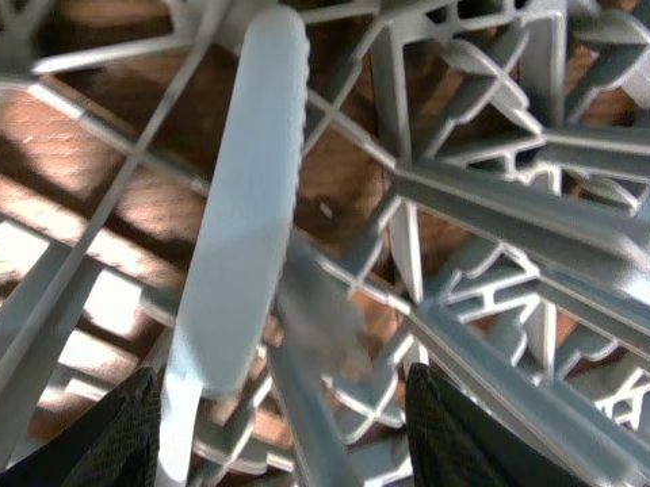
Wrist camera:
how far between the point at <18, 190> and the point at <191, 382>
Use centimeters. Reply in plain English.
About 8.5cm.

Where along the depth axis is the point at <530, 241>, counting from the camera (centimeters)? Reply in plain English.
About 9.3cm from the camera.

Assess if the point at <18, 190> is at a larger distance from the camera than the point at <191, 382>. (yes/no)
Yes

I'm wondering how far the point at <620, 107> is from the point at <530, 241>. Use centimeters. Reply in plain English.
approx 12.1cm

What distance separates the point at <161, 156> from the camera (centimeters)? Reply in plain English.
Somewhere near 11.1cm.

Which has more distance from the camera: the point at <620, 107> or the point at <373, 107>? Reply in plain English.
The point at <620, 107>, I'd say.

